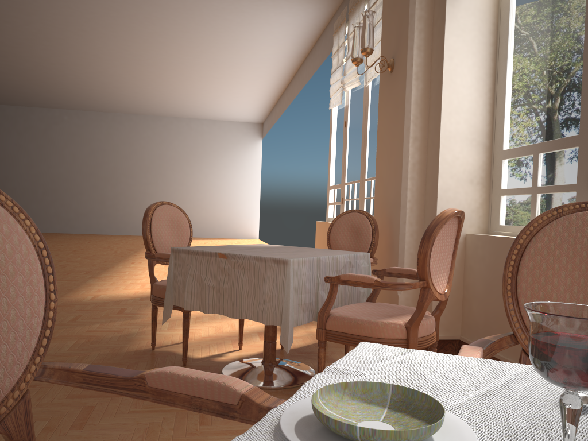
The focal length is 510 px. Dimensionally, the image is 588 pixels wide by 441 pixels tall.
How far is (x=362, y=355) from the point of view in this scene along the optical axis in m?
0.72

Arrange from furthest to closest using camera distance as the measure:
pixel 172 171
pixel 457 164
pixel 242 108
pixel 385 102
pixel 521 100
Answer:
pixel 172 171 → pixel 242 108 → pixel 385 102 → pixel 457 164 → pixel 521 100

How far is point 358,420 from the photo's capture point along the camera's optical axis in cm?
47

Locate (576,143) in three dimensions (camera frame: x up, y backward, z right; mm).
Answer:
(404, -2467, 1368)

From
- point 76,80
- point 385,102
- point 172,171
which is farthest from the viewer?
point 172,171

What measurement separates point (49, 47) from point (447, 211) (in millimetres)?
10265

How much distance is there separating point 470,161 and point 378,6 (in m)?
2.91

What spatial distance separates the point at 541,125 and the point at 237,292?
1848 millimetres

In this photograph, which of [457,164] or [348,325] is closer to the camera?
[348,325]

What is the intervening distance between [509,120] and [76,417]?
2.77 metres

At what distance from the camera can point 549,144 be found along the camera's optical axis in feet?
8.72

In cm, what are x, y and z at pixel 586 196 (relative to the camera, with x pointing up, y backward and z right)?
(14, -239, 137)

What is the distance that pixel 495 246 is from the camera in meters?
2.85

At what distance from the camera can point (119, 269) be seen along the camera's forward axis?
287 inches

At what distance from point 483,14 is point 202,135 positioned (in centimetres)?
1477

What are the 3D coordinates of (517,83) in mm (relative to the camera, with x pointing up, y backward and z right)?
(836, -2975, 1303)

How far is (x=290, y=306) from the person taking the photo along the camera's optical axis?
2228 millimetres

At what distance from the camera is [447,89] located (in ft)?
10.3

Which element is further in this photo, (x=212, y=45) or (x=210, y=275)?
(x=212, y=45)

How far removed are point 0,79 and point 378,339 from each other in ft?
45.3

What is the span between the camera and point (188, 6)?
7.79 meters

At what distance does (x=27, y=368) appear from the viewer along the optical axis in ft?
2.55
